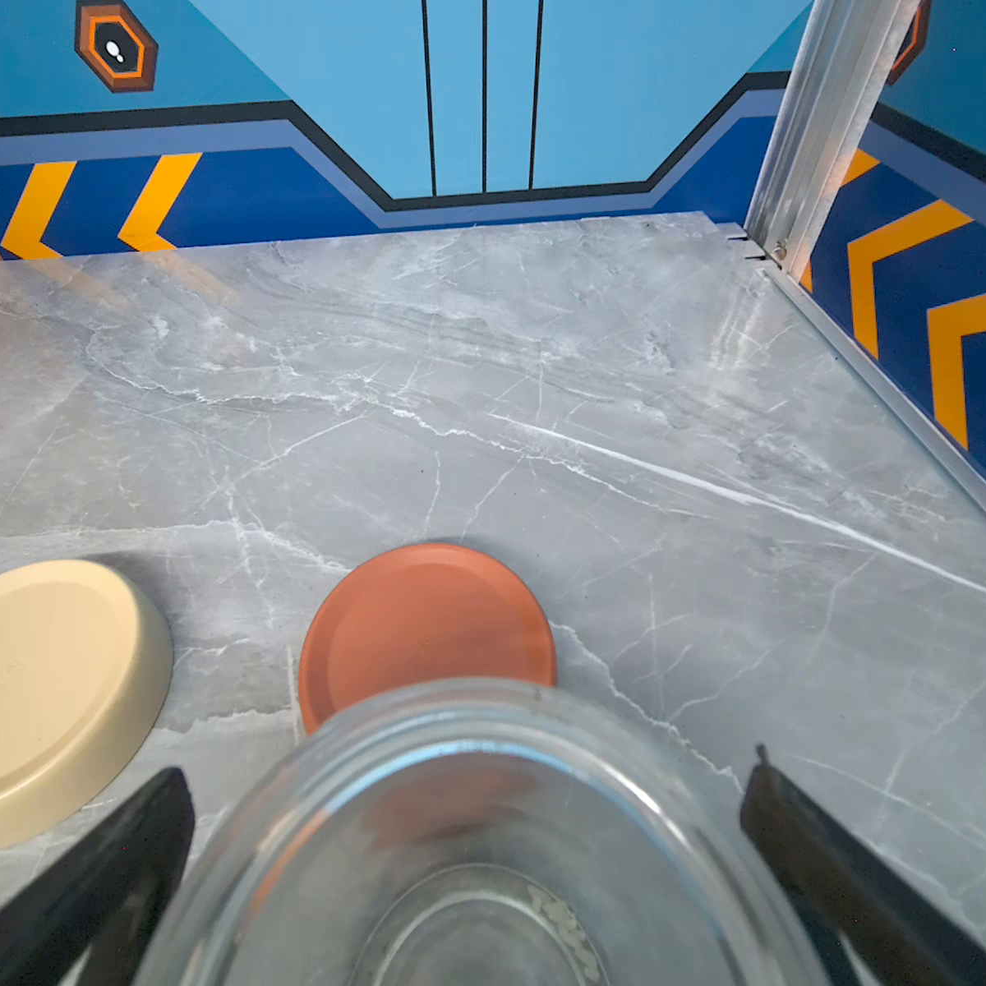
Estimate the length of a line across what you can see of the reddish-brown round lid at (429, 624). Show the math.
Actual size ≈ 7.8 cm
Opposite edges: (302, 650), (537, 604)
Size in the image = √((537 - 302)² + (650 - 604)²) = 239 px
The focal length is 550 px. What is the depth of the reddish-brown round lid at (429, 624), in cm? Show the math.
Depth = focal length · actual size / size in the image = 550 · 7.8 / 239 = 17.9 cm
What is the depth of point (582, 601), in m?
0.209
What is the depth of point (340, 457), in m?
0.260
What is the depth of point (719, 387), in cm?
28.9
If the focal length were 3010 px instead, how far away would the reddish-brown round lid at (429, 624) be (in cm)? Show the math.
Depth = focal length · actual size / size in the image = 3010 · 7.8 / 239 = 98.2 cm
